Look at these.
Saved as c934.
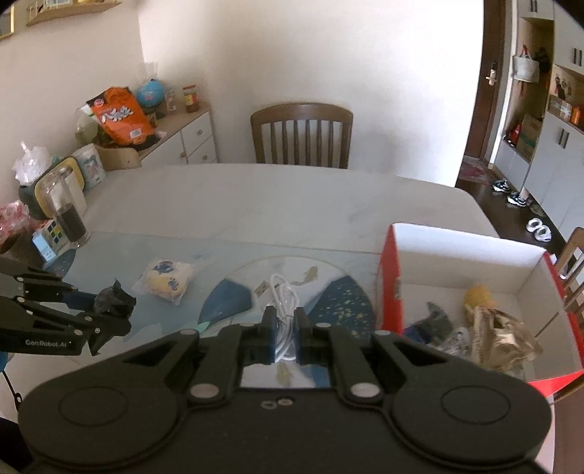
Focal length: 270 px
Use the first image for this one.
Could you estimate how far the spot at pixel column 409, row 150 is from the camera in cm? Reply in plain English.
It's about 119.2 cm away.
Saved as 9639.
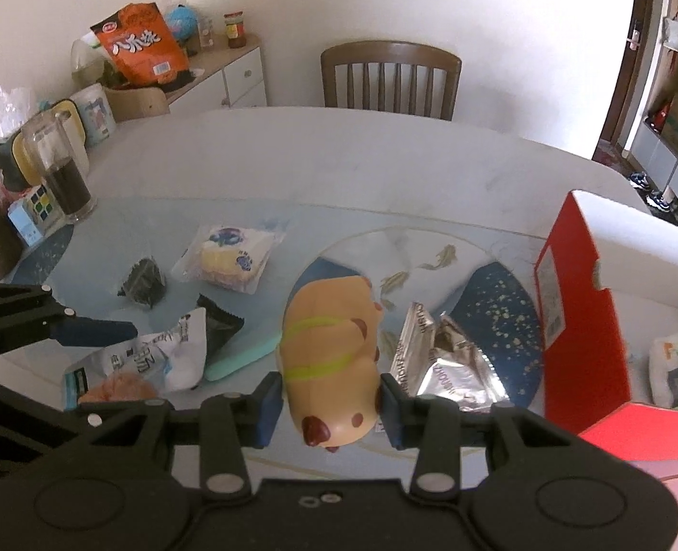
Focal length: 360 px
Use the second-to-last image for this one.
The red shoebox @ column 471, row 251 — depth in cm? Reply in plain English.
Depth: 32.8 cm.
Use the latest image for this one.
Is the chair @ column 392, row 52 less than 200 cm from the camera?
Yes.
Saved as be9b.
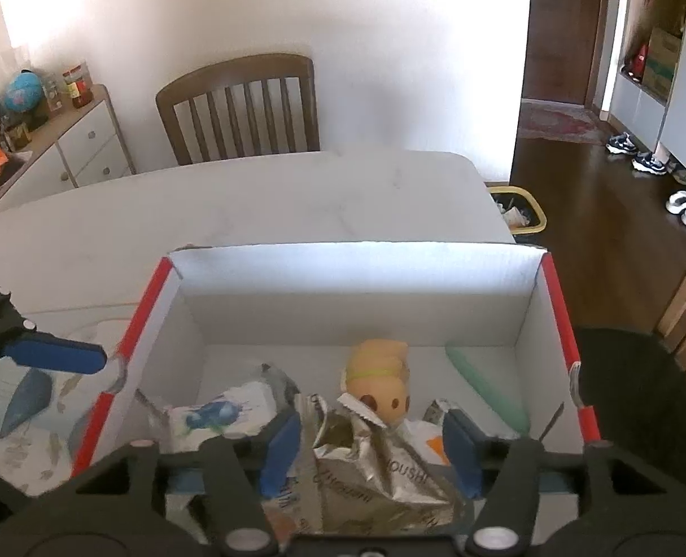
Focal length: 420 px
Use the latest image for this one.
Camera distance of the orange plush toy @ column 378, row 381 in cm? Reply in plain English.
That's 27.1 cm.
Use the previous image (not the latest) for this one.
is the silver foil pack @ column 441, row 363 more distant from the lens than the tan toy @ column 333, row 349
Yes.
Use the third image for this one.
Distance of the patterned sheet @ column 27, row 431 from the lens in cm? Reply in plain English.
Around 32.2 cm.
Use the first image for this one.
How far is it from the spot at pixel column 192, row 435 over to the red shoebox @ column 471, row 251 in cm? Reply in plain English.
Around 40.5 cm, point to point.
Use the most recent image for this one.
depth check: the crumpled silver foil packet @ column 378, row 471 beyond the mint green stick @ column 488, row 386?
No.
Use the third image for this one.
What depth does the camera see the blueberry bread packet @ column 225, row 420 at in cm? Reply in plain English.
About 22.6 cm.
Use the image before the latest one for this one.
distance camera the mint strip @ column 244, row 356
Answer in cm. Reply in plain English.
29.1 cm from the camera.
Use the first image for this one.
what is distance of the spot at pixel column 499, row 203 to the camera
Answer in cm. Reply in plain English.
189.7 cm from the camera.
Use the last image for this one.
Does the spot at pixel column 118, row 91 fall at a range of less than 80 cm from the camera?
No.
